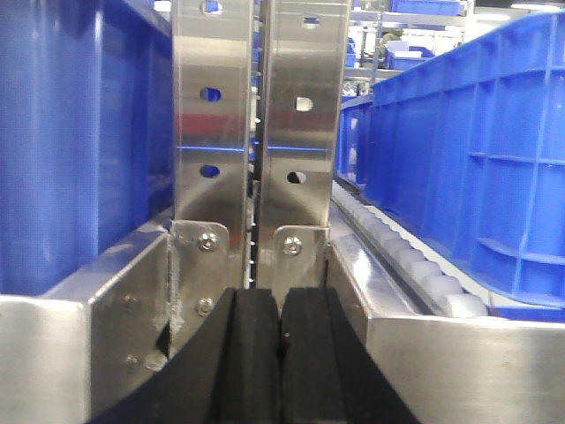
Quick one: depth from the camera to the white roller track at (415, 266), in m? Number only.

0.326

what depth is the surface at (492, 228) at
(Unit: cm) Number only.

27.0

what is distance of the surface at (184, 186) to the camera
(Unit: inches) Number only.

9.6

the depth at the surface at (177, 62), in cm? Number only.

24.6

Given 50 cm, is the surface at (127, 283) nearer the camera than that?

yes

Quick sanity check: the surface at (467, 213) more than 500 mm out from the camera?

no

